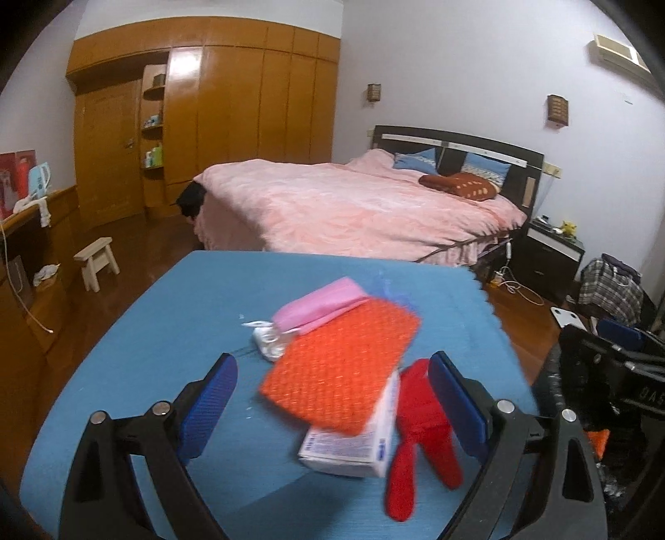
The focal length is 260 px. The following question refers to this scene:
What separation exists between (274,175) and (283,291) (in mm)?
1112

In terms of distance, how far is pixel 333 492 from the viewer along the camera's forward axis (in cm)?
14.6

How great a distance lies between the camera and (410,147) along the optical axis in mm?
2301

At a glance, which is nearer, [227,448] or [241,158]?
[227,448]

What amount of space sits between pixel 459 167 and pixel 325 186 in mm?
1589

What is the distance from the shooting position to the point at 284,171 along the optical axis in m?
1.481

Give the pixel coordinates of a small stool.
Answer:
[98, 261]

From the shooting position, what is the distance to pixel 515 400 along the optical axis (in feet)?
0.704

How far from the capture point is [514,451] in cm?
4.5

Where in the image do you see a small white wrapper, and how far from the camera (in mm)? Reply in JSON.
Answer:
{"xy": [269, 338], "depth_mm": 255}

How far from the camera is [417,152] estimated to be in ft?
7.366

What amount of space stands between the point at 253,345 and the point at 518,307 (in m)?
1.599

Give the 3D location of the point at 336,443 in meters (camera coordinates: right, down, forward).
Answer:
(0.003, 0.114, 0.156)

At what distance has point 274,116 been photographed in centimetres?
261.8

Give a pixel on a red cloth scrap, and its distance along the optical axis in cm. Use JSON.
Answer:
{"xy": [419, 420], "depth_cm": 19.5}

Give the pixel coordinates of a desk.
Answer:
(25, 258)

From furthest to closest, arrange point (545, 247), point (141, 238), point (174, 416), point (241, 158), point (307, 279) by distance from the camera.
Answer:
point (241, 158) > point (141, 238) > point (545, 247) > point (307, 279) > point (174, 416)

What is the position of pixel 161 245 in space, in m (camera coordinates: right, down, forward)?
(-1.413, -0.315, 1.756)

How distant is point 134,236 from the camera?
1.908 m

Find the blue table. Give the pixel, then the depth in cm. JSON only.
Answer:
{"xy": [136, 331], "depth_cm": 26.6}

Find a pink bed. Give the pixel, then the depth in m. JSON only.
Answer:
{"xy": [354, 207], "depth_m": 0.728}

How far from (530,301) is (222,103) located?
346.7 cm

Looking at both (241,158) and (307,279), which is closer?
(307,279)
